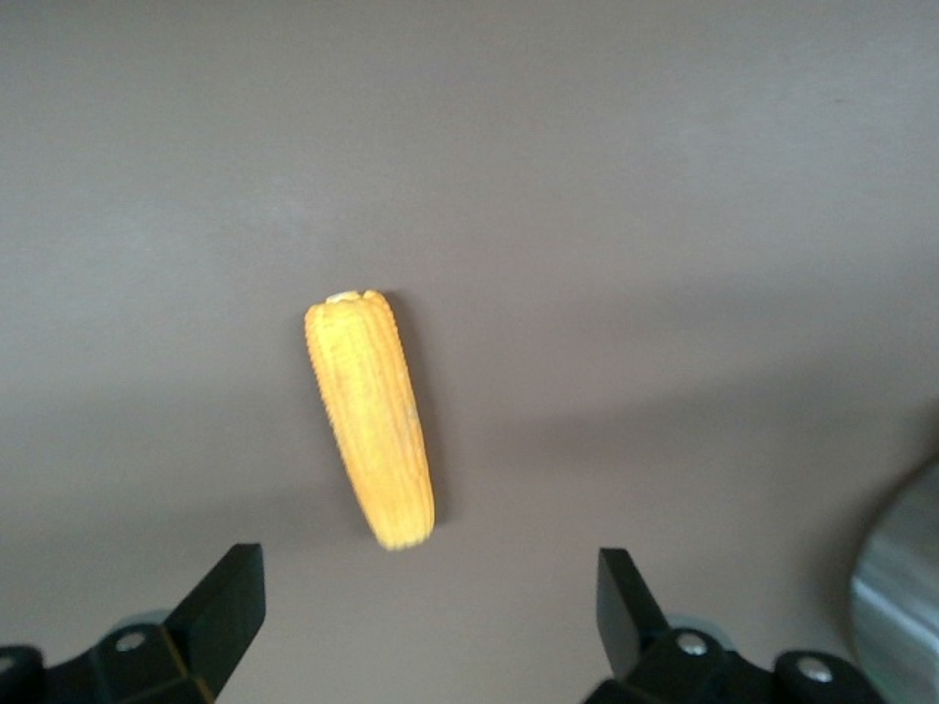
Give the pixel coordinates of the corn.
column 370, row 418
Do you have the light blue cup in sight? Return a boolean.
false
